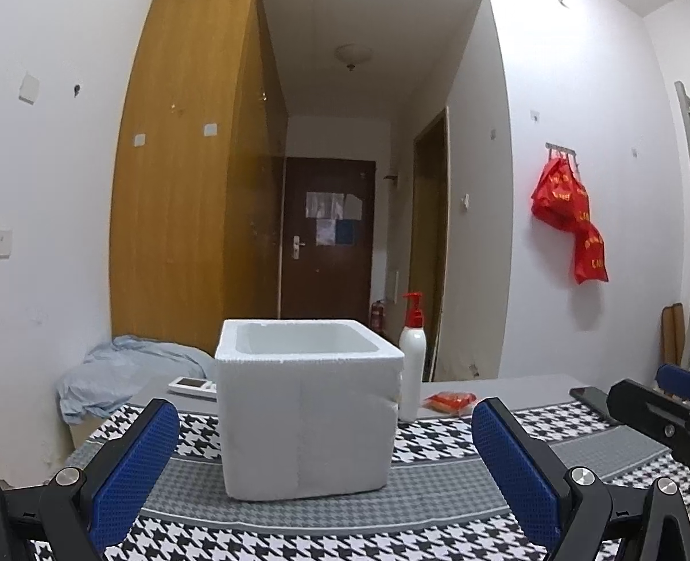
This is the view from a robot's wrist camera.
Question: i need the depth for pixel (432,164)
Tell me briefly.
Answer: It's roughly 2.88 meters from the lens.

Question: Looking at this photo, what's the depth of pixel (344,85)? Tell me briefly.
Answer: That's 3.01 meters.

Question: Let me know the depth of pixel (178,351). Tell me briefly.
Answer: 1.38 meters from the camera.

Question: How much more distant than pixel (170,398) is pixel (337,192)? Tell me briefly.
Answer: 3.45 meters behind.

